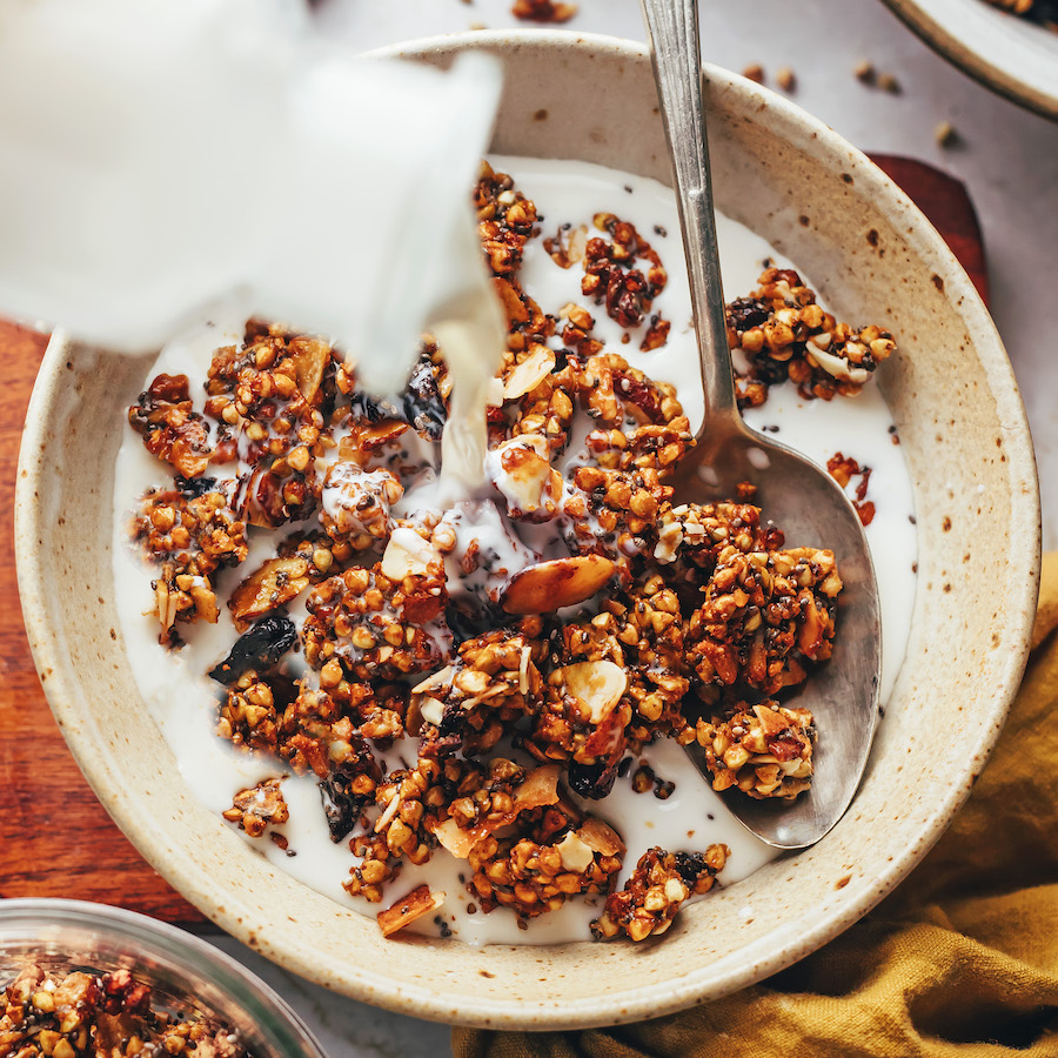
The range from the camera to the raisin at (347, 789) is 23.9 cm.
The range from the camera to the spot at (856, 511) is 25.2 cm.
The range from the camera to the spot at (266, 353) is 24.5 cm.
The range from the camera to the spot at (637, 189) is 26.3 cm.
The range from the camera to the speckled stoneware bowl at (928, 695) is 24.9 cm.
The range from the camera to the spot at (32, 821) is 26.1 cm.
